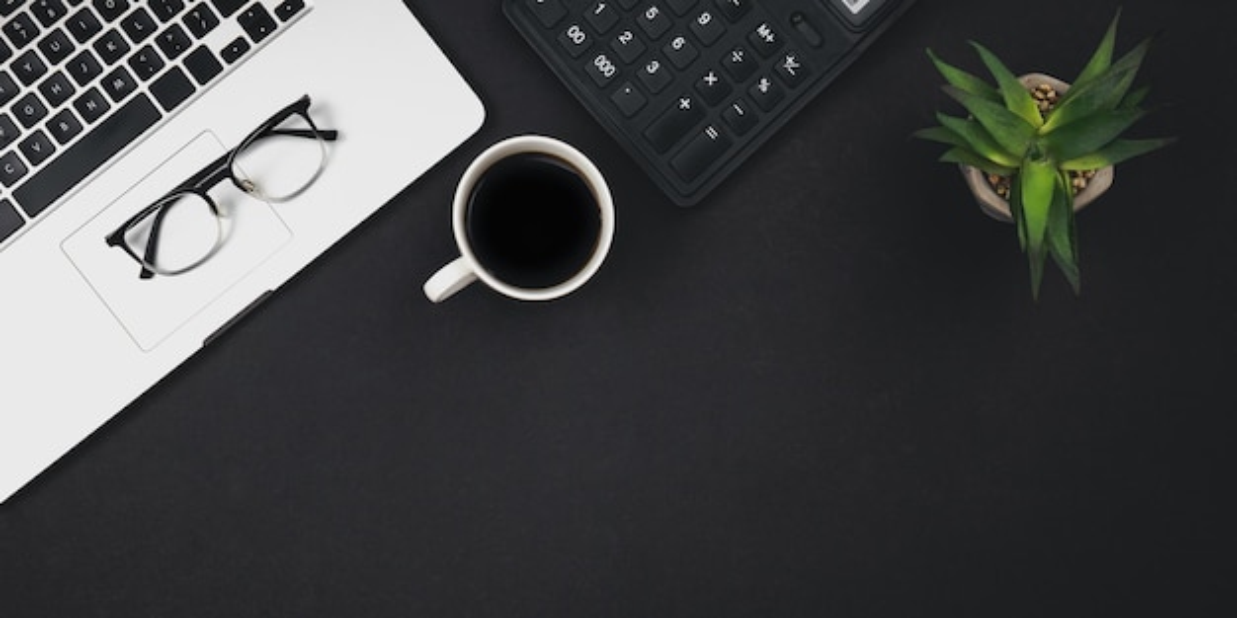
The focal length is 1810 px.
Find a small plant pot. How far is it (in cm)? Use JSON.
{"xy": [1000, 202], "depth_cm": 96.6}
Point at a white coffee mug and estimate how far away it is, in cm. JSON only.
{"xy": [469, 251], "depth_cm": 95.5}
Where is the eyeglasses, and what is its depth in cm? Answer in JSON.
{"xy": [247, 170], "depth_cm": 99.7}
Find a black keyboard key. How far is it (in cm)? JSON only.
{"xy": [87, 154], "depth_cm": 98.8}
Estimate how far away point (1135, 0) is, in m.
1.025
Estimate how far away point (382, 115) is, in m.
0.997
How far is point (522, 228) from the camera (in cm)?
99.7
